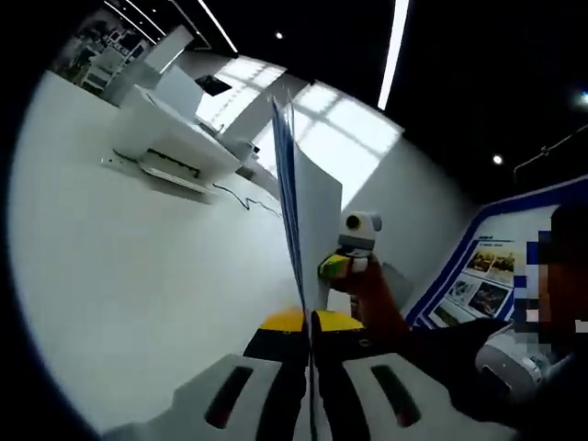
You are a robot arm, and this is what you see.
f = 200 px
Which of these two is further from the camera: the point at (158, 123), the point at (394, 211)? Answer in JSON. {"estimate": "point at (394, 211)"}
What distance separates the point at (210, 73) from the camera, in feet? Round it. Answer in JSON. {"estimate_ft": 10}
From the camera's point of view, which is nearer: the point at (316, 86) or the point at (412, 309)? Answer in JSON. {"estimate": "point at (412, 309)"}
